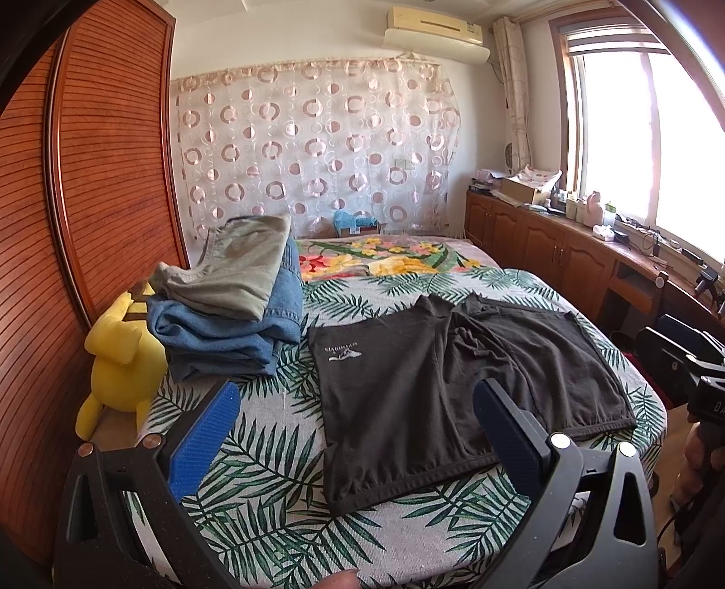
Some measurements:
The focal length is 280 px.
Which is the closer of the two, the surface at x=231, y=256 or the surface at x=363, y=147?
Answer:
surface at x=231, y=256
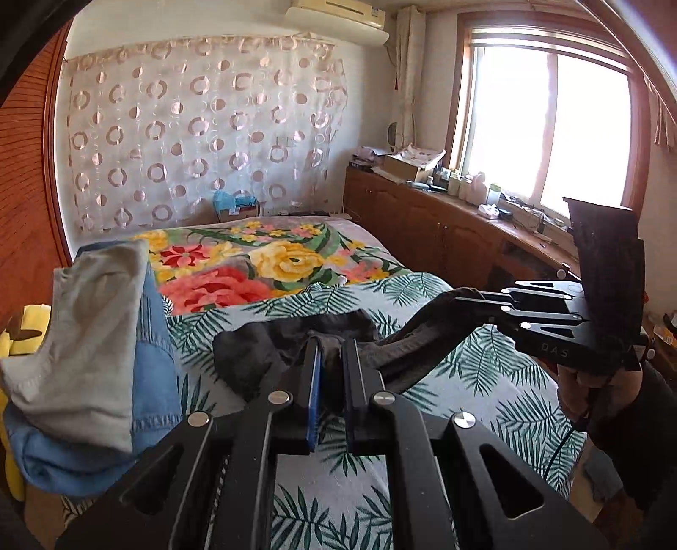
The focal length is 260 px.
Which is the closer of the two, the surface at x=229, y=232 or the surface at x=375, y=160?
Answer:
surface at x=229, y=232
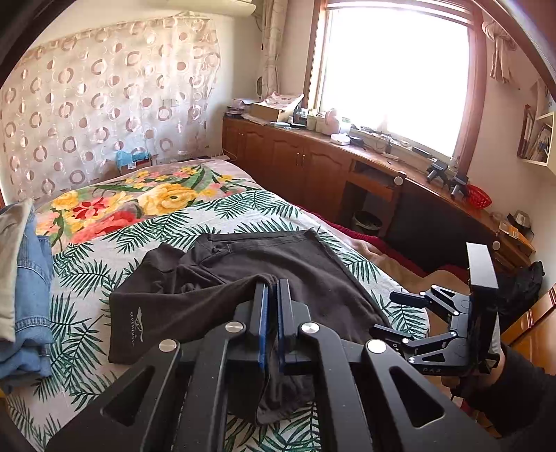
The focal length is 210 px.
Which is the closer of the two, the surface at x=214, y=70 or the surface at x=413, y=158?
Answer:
surface at x=413, y=158
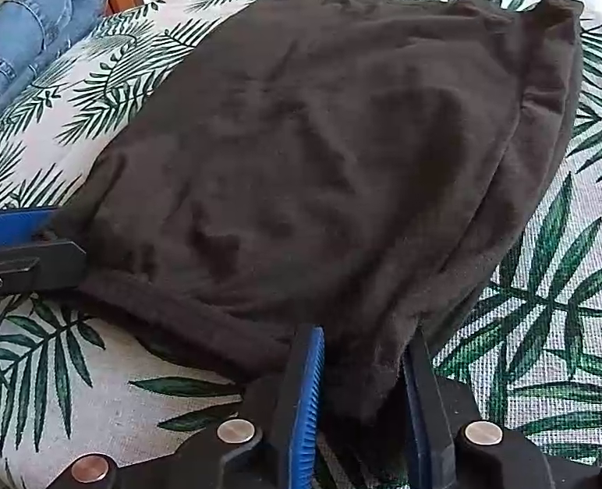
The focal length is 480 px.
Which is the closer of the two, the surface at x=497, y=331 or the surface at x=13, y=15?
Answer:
surface at x=497, y=331
